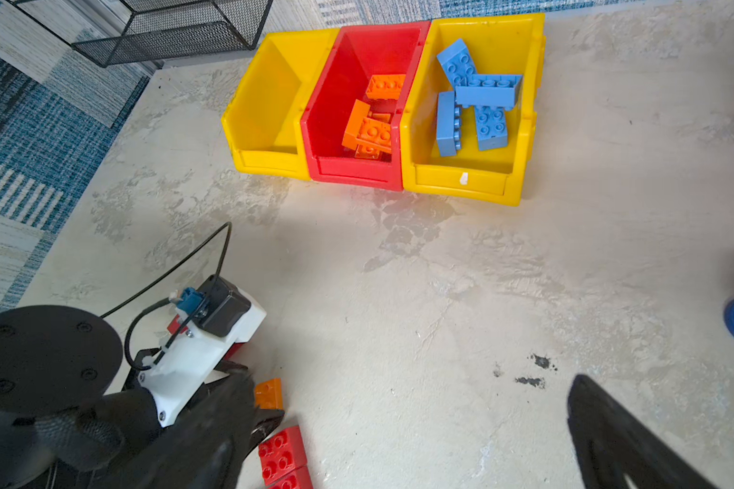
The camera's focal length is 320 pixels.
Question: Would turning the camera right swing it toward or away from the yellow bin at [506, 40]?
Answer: Toward

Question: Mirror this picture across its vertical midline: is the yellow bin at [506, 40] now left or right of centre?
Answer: Left

